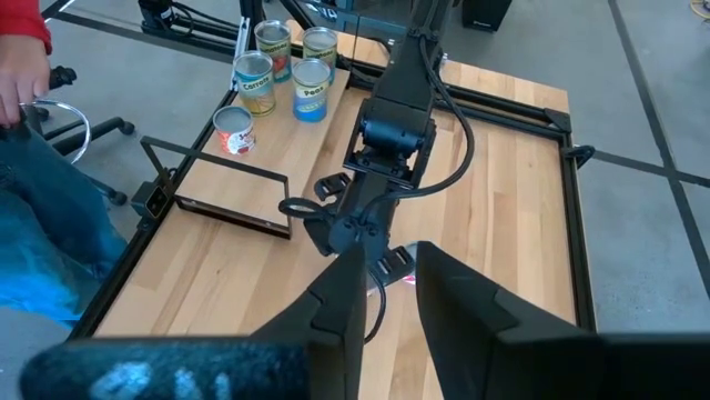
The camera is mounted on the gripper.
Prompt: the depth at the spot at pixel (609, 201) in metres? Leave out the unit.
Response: 1.85

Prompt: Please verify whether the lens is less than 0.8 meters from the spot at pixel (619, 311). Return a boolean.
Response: false

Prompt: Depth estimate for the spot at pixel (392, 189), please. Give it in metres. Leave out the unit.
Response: 0.37

